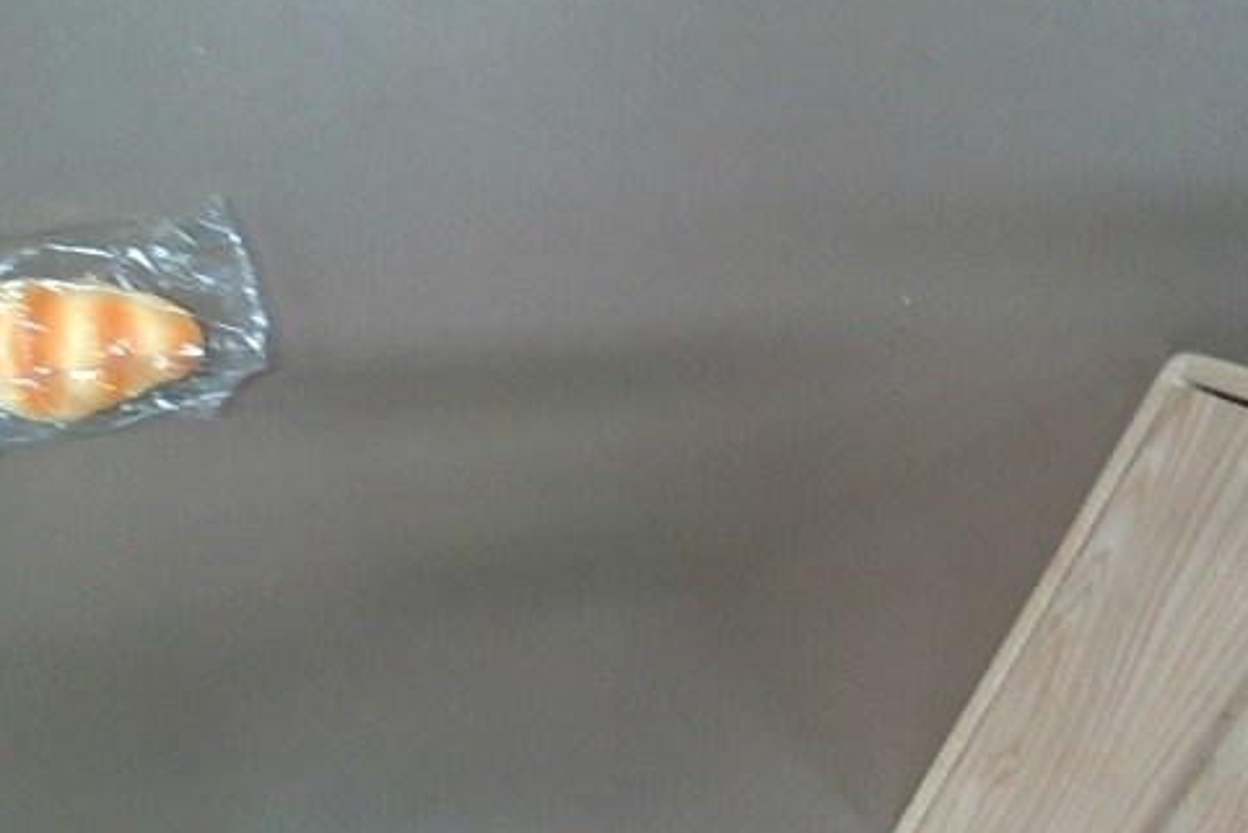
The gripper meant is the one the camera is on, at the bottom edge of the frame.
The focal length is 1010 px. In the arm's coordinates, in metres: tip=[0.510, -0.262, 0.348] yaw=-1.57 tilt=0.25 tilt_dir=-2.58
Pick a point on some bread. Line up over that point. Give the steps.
Bread: at (53, 351)
Going straight down, the gripper lands at: (430, 345)
Gap right in the image ≈ -0.157 m
Gap up in the image ≈ 0.013 m
Image right, in the arm's axes = (cos(yaw), sin(yaw)) = (cos(-1.57), sin(-1.57)) = (0.001, -1.000)
Image up, in the arm's axes = (-sin(yaw), cos(yaw)) = (1.000, 0.001)
Move = gap right × image right + gap up × image up = -0.157 × (0.001, -1.000) + 0.013 × (1.000, 0.001) = (0.013, 0.157) m
New position = tip + move = (0.510, -0.262) + (0.013, 0.157) = (0.523, -0.105) m
Length of the move = √(0.013² + 0.157²) = 0.158 m
Already lined up (within 0.02 m)? 0.158 ≥ 0.02, so no
